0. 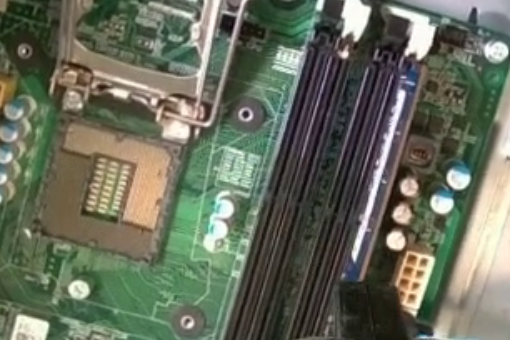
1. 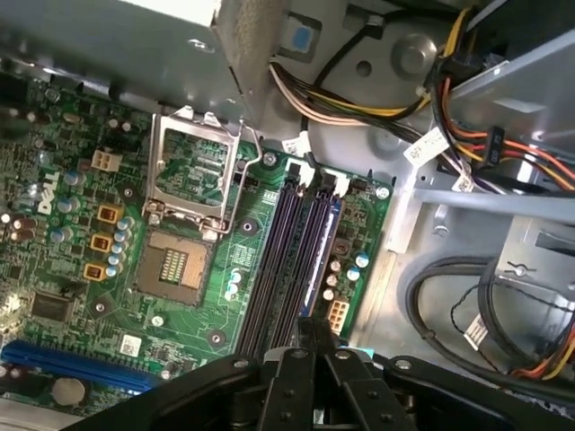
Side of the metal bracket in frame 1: left.
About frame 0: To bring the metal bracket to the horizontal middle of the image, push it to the right.
